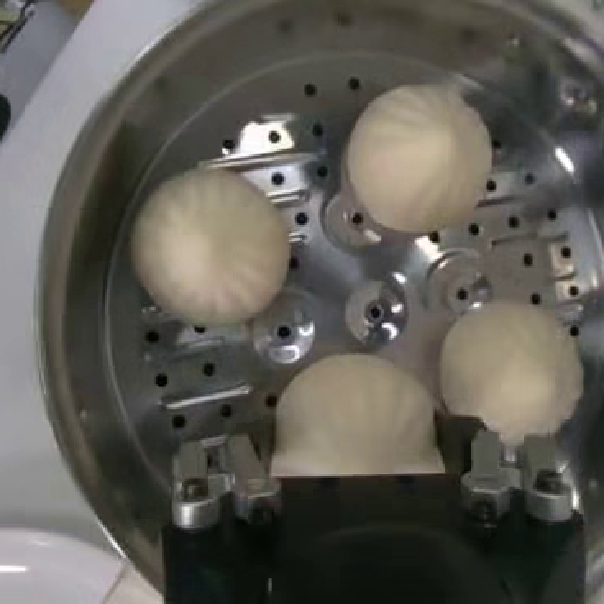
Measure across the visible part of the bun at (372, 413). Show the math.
Real size ≈ 6.8 cm
Opposite edges: (277, 415), (434, 412)
Apparent size = sqrt((434 - 277)^2 + (415 - 412)^2) = 157 px
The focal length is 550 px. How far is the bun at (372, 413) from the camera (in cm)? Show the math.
Depth = focal length * real size / apparent size = 550 * 6.8 / 157 = 23.8 cm
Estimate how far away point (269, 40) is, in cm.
26.8
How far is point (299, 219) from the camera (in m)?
0.298
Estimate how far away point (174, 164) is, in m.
0.282
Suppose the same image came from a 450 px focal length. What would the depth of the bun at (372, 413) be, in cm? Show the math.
Depth = focal length * real size / apparent size = 450 * 6.8 / 157 = 19.5 cm
